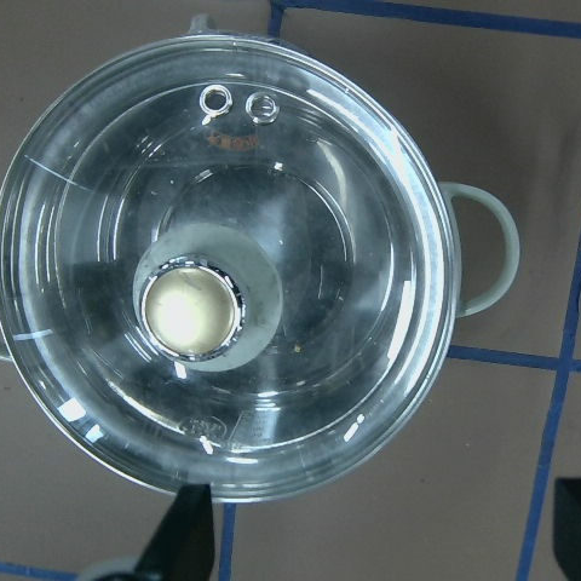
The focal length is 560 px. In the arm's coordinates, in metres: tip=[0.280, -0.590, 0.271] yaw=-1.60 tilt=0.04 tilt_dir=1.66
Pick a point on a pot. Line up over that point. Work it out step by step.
Pot: at (223, 248)
Going straight down, the gripper lands at: (371, 346)
Gap right in the image ~ -0.066 m
Gap up in the image ~ 0.066 m
Image right, in the arm's axes = (cos(yaw), sin(yaw)) = (cos(-1.60), sin(-1.60)) = (-0.029, -1.000)
Image up, in the arm's axes = (-sin(yaw), cos(yaw)) = (1.000, -0.029)
Move = gap right * image right + gap up * image up = -0.066 * (-0.029, -1.000) + 0.066 * (1.000, -0.029) = (0.068, 0.064) m
New position = tip + move = (0.280, -0.590) + (0.068, 0.064) = (0.348, -0.526) m
Length of the move = sqrt(0.068**2 + 0.064**2) = 0.093 m
Lined up already (within 0.02 m)? 0.093 >= 0.02, so no
